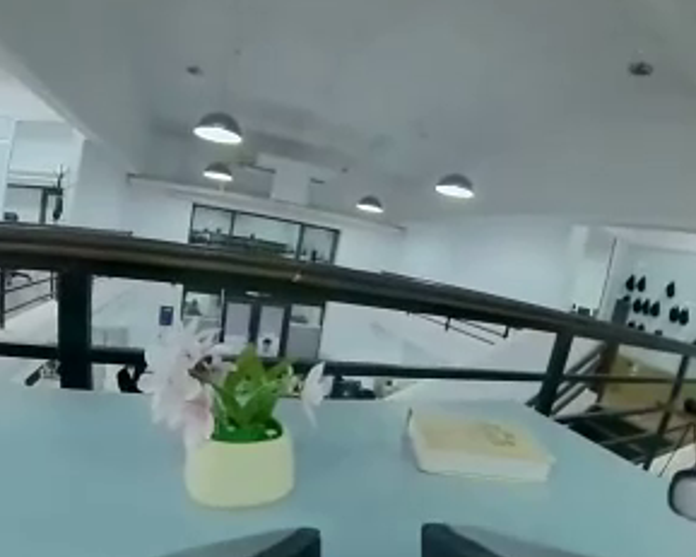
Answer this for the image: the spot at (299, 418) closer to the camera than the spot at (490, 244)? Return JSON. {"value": true}
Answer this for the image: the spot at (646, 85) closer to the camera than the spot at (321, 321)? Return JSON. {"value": true}
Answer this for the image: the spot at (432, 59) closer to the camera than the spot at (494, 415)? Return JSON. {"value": false}
